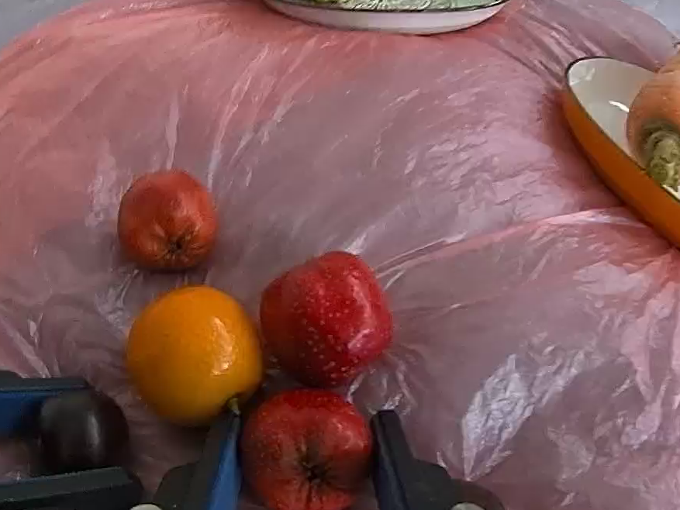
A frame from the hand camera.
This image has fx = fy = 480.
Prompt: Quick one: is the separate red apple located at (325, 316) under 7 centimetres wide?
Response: Yep.

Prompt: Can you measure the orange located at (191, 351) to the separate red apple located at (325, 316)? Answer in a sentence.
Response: I'd say 3.4 centimetres.

